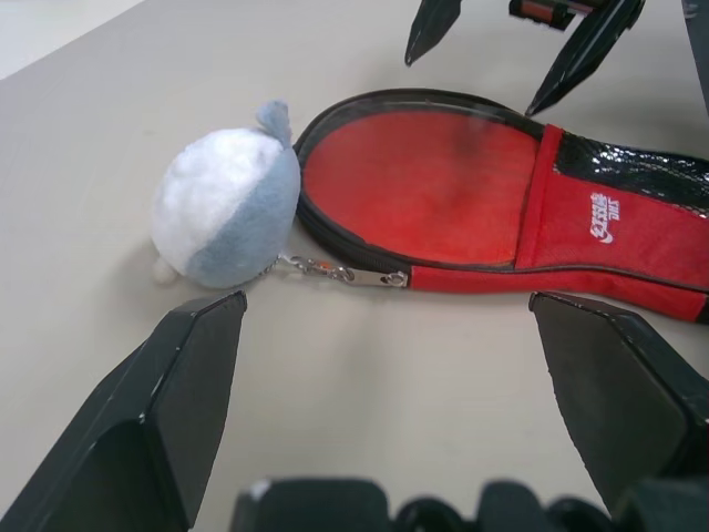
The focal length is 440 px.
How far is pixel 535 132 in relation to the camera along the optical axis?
0.943 ft

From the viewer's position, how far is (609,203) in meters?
0.242

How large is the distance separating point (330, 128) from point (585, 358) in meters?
0.252

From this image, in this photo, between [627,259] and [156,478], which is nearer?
[156,478]

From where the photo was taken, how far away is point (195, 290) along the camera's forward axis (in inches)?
8.91

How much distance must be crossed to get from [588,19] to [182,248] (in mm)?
219

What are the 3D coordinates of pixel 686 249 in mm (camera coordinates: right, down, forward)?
(169, -10, 220)

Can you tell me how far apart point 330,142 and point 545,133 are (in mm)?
139

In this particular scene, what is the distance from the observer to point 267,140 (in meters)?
0.207

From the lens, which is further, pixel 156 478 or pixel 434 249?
pixel 434 249

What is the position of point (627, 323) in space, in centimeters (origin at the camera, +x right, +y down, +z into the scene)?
(4.6, 0.9, 7.3)

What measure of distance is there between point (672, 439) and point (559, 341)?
0.033 metres

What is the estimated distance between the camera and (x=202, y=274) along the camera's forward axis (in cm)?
20.6

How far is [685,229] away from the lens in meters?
0.228

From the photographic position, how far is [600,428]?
0.075 metres

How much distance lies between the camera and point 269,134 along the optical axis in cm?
21.0
